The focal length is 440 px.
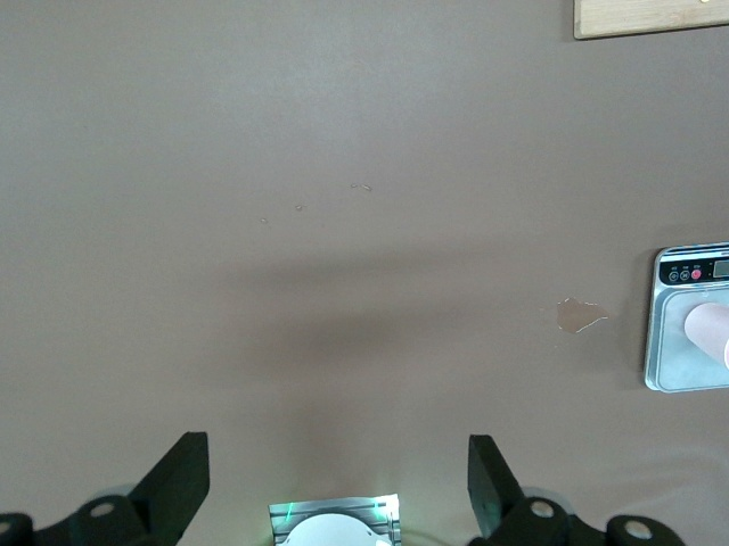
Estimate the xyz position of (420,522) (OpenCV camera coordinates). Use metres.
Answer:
(0.082, 0.380, 0.680)

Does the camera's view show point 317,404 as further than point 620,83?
Yes

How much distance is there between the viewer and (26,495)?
643 millimetres

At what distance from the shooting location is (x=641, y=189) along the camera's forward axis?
1.800 ft

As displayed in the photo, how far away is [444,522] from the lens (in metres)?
0.682

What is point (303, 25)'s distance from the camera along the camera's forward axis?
487mm

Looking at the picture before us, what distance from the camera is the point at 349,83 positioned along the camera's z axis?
0.505m

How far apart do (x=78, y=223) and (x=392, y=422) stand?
486 millimetres

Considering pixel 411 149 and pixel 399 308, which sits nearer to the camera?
pixel 411 149

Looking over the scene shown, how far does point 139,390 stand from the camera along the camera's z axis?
603 millimetres

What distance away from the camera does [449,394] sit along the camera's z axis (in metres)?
0.620

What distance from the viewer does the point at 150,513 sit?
0.373 ft

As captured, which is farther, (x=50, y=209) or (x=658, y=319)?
(x=658, y=319)

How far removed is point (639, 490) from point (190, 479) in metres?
0.767

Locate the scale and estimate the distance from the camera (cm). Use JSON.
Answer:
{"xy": [674, 354], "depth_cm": 58.1}

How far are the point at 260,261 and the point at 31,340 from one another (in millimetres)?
326

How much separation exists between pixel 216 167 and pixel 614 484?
73.1 cm

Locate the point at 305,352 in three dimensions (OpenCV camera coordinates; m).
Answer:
(-0.084, 0.100, 0.595)
